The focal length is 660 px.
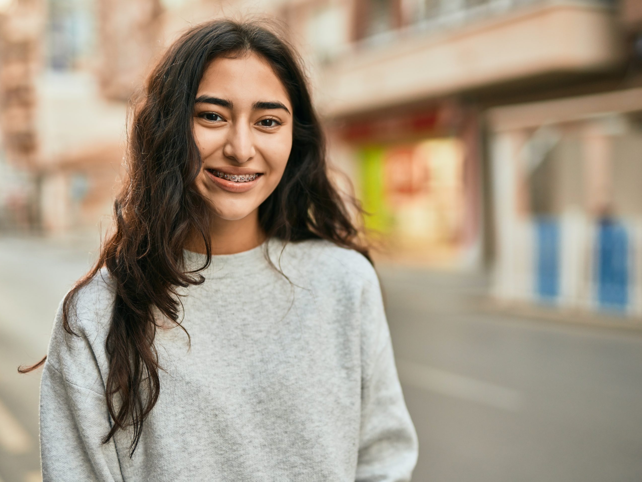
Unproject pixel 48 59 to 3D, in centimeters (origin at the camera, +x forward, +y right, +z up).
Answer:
(1939, -798, 531)

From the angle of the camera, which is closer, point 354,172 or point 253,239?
point 253,239

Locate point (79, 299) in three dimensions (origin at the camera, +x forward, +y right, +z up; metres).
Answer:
(1.28, -0.47, -0.11)

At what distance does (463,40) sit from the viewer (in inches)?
561

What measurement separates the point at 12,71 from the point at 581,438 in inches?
480

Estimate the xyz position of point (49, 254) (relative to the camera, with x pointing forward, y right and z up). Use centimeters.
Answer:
(2155, -884, -45)

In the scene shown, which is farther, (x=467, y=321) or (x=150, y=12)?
(x=150, y=12)

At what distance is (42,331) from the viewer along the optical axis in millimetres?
7924

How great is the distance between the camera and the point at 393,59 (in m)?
16.1

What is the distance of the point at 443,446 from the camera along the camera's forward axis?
4.36 meters

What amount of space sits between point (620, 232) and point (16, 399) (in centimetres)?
780

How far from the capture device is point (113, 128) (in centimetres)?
2355

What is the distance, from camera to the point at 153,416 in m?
1.28

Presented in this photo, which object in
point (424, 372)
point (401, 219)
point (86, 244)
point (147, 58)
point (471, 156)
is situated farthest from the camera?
point (86, 244)

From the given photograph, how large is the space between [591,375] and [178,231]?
18.4 ft

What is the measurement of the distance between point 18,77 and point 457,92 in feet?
31.3

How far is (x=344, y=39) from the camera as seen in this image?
18639 millimetres

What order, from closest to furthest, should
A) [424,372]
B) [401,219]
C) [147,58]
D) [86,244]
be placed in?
[147,58]
[424,372]
[401,219]
[86,244]

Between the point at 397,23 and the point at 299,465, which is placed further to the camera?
the point at 397,23

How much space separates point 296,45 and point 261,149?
0.41 meters

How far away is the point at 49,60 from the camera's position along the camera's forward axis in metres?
19.5

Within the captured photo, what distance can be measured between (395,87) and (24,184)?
33.6 feet

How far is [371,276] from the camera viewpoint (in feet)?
5.01
